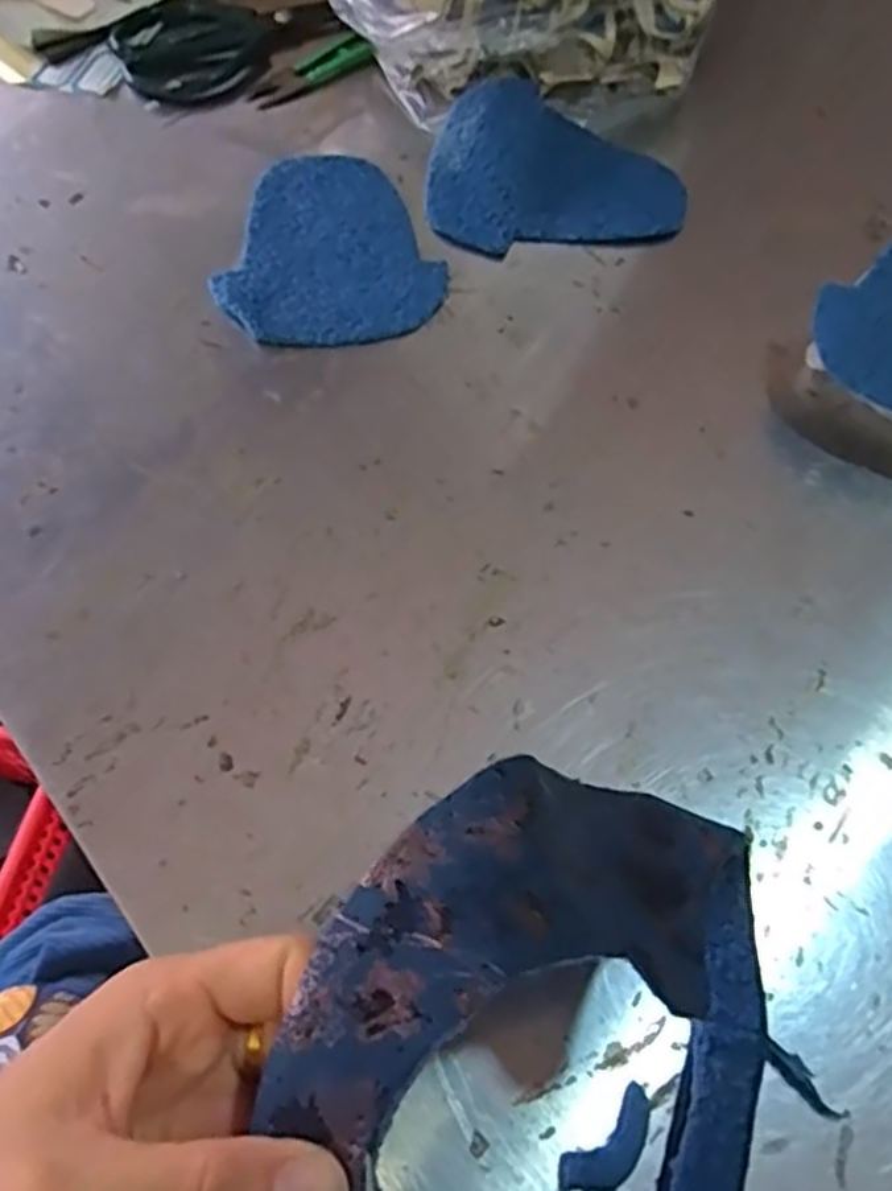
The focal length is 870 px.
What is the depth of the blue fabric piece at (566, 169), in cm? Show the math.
Edge pixels: (426, 184), (683, 184)
True span ~ 15.4 cm
Span in pixels = 683 - 426 = 257 px
Distance = focal length * true span / span in pixels = 870 * 15.4 / 257 = 52.1 cm
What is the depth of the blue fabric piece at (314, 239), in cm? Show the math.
Edge pixels: (208, 284), (448, 284)
True span ~ 13.9 cm
Span in pixels = 448 - 208 = 240 px
Distance = focal length * true span / span in pixels = 870 * 13.9 / 240 = 50.4 cm
